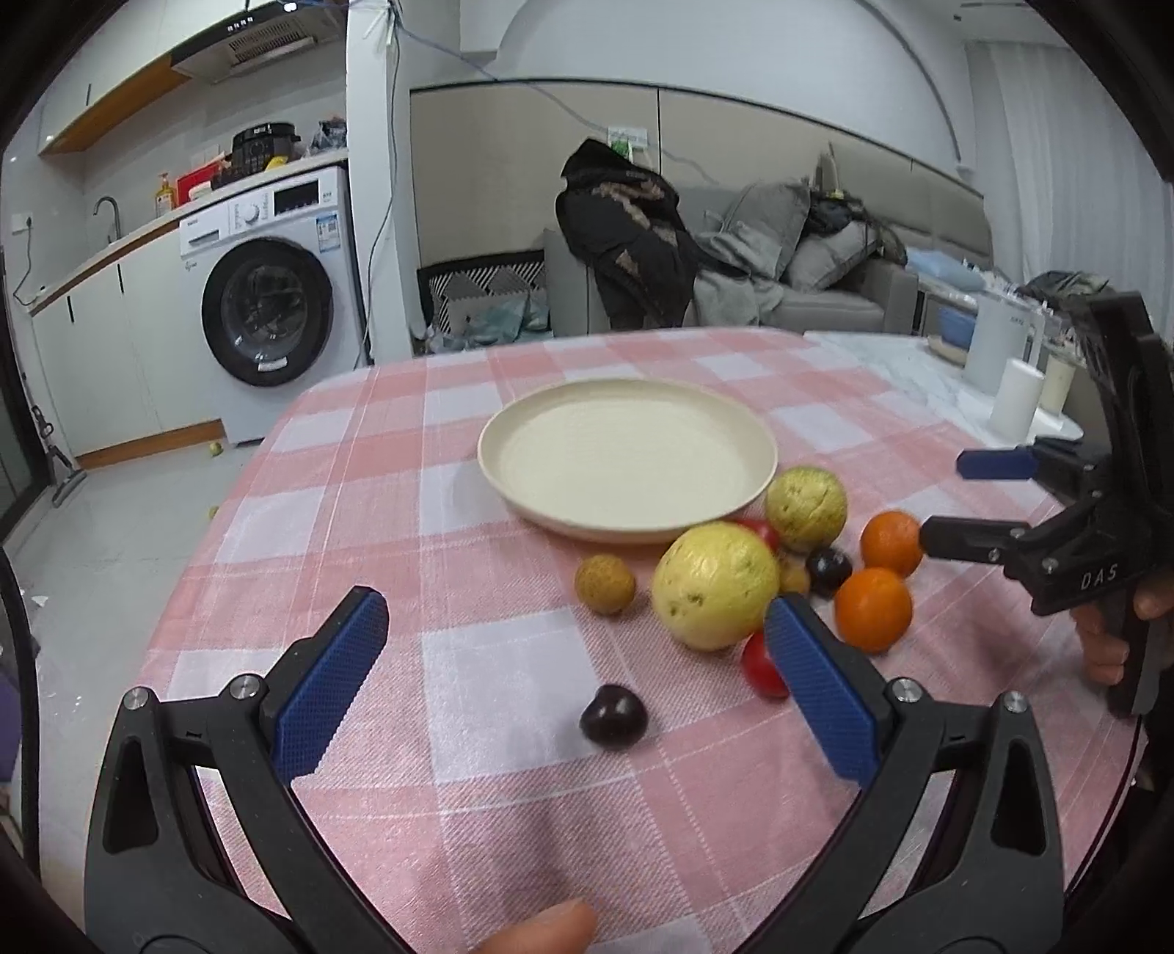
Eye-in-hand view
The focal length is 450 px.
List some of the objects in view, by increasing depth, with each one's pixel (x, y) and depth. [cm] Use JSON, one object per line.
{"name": "dark purple round fruit", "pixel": [616, 718], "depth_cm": 13.6}
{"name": "red cherry tomato", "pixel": [758, 668], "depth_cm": 14.9}
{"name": "large yellow round fruit", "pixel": [715, 585], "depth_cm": 15.6}
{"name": "orange round fruit", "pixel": [874, 608], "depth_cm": 15.6}
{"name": "small brown longan", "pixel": [795, 577], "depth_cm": 18.5}
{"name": "orange round fruit", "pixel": [890, 540], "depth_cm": 19.0}
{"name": "small brown longan", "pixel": [604, 584], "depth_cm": 19.1}
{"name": "dark purple round fruit", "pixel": [828, 569], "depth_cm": 19.1}
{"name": "green-yellow round fruit", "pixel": [807, 507], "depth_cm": 20.4}
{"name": "beige round plate", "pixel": [615, 461], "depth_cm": 31.0}
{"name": "black jacket", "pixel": [621, 219], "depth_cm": 102.4}
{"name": "white washing machine", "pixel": [271, 269], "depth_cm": 116.5}
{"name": "gray pillow", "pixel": [780, 211], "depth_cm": 132.0}
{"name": "gray sofa", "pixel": [878, 296], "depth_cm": 137.0}
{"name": "gray pillow", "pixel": [818, 263], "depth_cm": 138.4}

